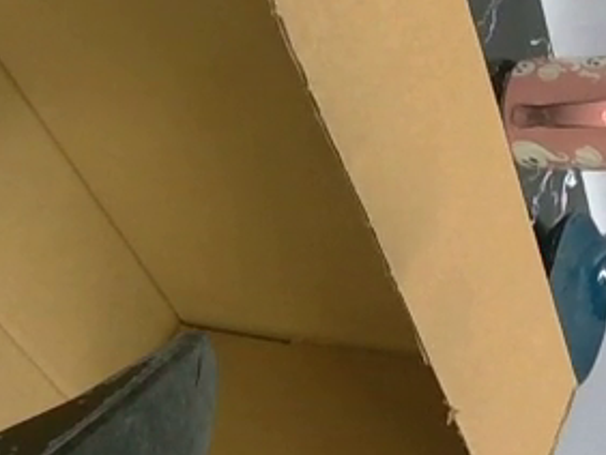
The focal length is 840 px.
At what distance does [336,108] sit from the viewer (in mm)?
165

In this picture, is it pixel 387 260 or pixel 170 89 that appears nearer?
pixel 387 260

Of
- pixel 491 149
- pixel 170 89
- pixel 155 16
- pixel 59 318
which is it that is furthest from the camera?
pixel 59 318

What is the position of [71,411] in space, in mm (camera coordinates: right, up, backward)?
(-28, -23, -110)

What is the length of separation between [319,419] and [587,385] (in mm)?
570

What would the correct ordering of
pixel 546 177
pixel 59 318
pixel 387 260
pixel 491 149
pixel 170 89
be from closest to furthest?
pixel 387 260, pixel 491 149, pixel 170 89, pixel 59 318, pixel 546 177

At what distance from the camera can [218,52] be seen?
0.238m

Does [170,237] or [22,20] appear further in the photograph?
[170,237]

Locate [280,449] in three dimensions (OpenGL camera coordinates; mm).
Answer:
(-7, -79, -303)

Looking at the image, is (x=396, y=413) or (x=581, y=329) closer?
(x=396, y=413)

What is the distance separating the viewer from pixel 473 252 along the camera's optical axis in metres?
0.213

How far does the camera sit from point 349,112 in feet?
0.552

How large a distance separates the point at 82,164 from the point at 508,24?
1.336ft

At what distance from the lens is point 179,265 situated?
13.52 inches

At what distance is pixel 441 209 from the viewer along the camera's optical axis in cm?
19.9

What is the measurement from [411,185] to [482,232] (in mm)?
37

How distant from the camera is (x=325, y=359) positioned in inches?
12.80

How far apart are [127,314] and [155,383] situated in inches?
9.49

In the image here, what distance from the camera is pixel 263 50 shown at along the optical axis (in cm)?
22.7

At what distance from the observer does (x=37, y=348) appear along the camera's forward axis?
32.2 cm

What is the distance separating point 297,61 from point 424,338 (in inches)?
2.95

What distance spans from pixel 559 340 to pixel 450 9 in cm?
11.9

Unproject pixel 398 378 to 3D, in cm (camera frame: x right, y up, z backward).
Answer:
(3.5, -5.5, -30.1)
